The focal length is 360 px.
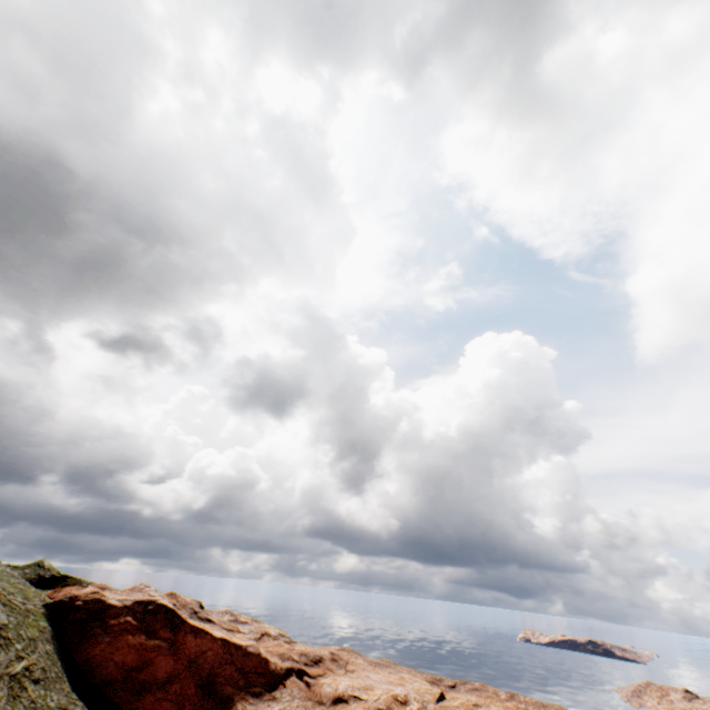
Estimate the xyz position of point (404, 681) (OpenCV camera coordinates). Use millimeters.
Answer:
(6614, 43772, 47562)

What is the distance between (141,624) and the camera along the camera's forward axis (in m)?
34.6

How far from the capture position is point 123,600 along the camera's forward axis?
116 ft

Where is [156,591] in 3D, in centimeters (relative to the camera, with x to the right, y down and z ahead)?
(-2557, 3059, 4584)

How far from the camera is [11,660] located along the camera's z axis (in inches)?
1024

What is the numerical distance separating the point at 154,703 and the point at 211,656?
532 cm

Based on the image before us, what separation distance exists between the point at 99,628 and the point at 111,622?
95 cm

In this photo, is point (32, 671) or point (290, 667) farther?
point (290, 667)

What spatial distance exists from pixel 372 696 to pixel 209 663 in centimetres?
1942

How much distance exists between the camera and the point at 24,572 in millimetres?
46438

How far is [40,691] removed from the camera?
84.9 feet

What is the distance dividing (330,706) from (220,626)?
2127cm

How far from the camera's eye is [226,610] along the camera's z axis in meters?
55.9

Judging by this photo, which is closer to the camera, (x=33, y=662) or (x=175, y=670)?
(x=33, y=662)

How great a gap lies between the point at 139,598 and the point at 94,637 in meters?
4.27

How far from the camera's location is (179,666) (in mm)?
33094

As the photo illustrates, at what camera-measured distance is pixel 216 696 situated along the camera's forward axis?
3359 cm

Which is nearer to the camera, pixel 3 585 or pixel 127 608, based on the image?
pixel 3 585

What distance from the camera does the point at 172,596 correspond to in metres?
50.0

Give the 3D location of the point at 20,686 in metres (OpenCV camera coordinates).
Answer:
(-23.72, 23.48, 25.17)

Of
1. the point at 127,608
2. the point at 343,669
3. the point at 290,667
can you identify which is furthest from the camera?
the point at 343,669

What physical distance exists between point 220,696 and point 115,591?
58.0 ft

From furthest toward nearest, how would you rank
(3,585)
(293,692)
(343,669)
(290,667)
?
(343,669)
(290,667)
(293,692)
(3,585)
